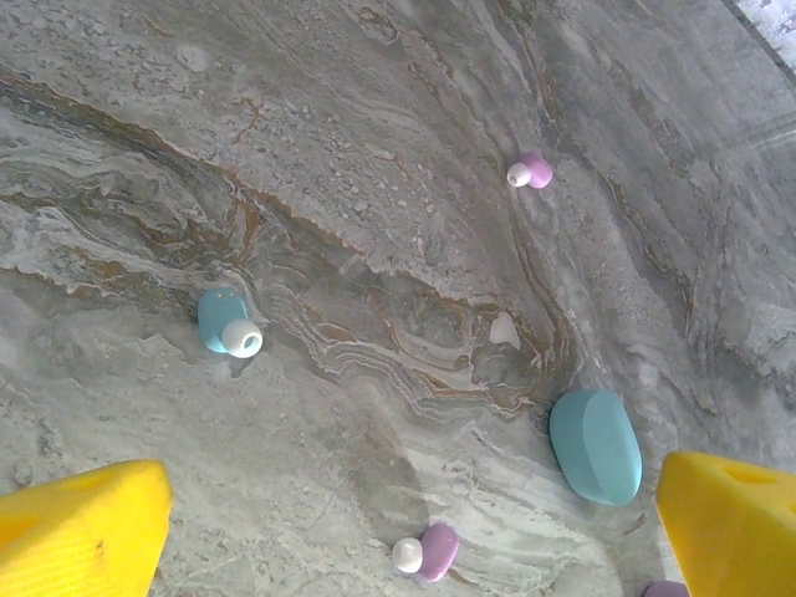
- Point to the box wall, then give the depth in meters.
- I don't see the box wall anywhere in the frame.
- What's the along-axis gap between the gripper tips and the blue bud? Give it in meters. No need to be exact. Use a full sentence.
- The gripper's remaining advance to be level with the blue bud is 0.07 meters.
